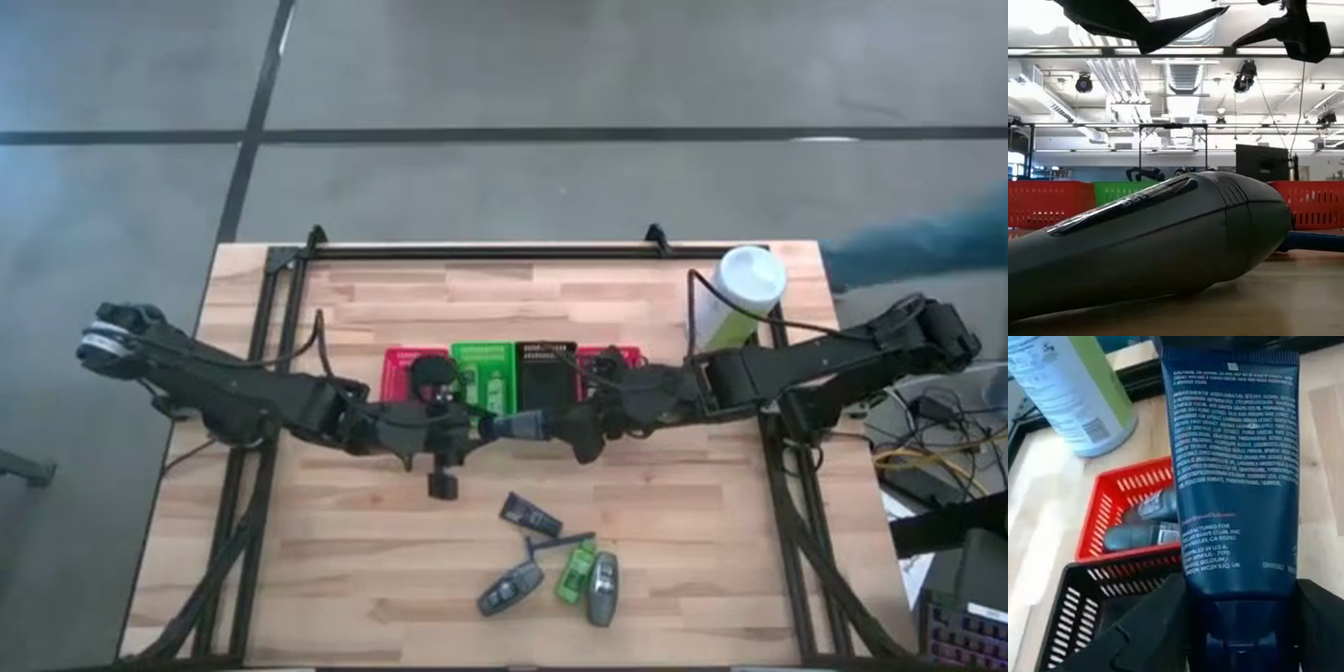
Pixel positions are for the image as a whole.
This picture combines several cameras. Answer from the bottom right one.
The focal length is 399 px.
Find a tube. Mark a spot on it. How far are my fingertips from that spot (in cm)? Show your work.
Where the fingertips would meet: at (1240, 594), depth ≈ 11.0 cm
Tube: at (1230, 472), depth ≈ 10.8 cm
Ahead = object depth - fingertip depth = 10.8 - 11.0 = -0.2 cm
Right of the fingertips ≈ -0.3 cm
Down from the fingertips ≈ -3.3 cm
Straight-line distance = √(ahead² + right² + down²) = √((-0.2)² + (-0.3)² + (-3.3)²) = 3.3 cm
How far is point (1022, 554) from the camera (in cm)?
48.8
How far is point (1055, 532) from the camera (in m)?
0.493
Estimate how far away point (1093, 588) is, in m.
0.379
